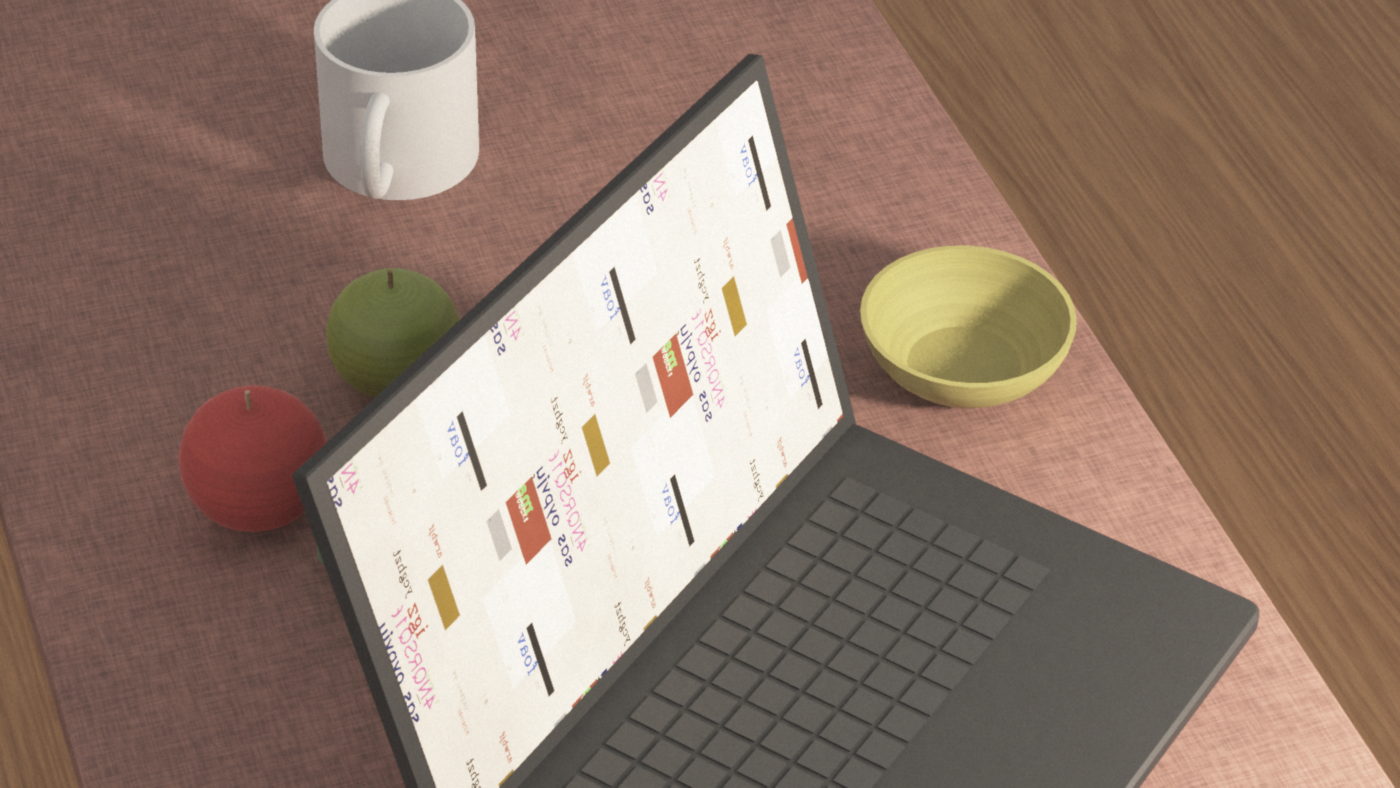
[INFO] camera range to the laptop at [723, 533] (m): 1.60
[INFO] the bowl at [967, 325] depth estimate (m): 1.74
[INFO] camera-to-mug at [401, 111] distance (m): 1.78
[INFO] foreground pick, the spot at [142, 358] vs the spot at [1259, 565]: spot at [142, 358]
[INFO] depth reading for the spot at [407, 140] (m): 1.79
